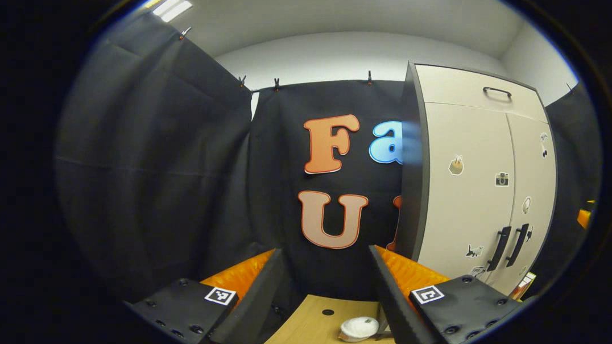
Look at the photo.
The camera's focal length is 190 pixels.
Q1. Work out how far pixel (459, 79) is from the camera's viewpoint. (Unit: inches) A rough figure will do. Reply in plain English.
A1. Pixel (459, 79) sits 12 in from the camera.

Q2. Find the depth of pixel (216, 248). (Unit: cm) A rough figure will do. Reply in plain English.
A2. Pixel (216, 248) is at a depth of 67 cm.

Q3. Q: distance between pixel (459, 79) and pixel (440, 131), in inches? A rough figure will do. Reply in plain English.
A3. The vector from pixel (459, 79) to pixel (440, 131) has a length of 8 in.

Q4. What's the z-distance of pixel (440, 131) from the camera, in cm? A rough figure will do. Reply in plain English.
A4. Measured from the camera, pixel (440, 131) is 34 cm away.

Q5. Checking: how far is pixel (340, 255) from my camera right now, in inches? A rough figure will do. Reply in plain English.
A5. Measured from the camera, pixel (340, 255) is 31 in away.

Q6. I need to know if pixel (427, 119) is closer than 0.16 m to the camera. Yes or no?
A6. no

